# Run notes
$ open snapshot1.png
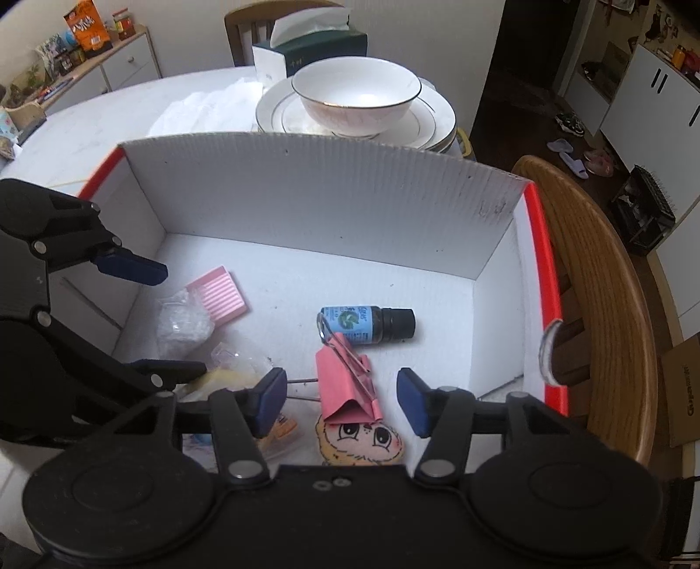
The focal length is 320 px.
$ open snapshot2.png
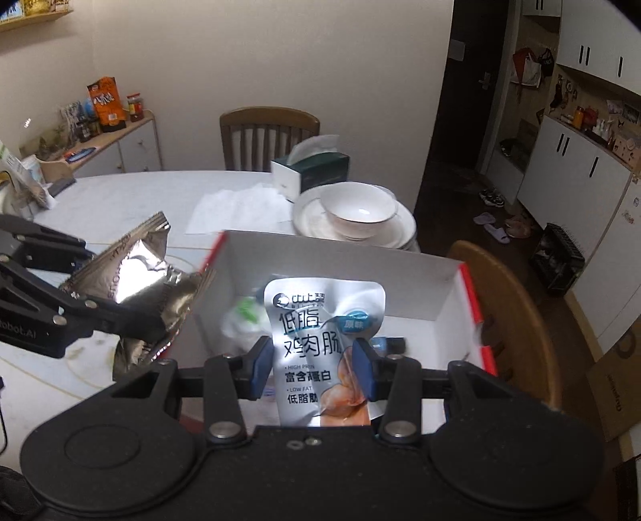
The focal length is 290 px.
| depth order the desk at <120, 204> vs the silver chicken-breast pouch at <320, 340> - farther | The desk |
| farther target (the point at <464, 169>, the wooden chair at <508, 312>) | The point at <464, 169> |
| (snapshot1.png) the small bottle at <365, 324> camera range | 202 mm |
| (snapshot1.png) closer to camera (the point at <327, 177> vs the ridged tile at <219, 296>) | The point at <327, 177> |
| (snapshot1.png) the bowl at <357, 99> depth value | 277 mm |
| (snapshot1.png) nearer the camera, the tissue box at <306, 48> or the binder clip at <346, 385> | The binder clip |
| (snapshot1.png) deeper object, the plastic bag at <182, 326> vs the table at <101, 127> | The table |
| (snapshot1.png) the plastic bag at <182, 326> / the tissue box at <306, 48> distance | 370 mm |
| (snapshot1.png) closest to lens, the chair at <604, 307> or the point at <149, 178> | The point at <149, 178> |
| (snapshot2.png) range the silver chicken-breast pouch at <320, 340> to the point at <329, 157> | 509 mm |
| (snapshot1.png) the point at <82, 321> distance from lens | 175 mm |
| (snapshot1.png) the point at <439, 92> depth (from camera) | 1011 mm |
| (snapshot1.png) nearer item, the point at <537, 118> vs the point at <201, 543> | The point at <201, 543> |
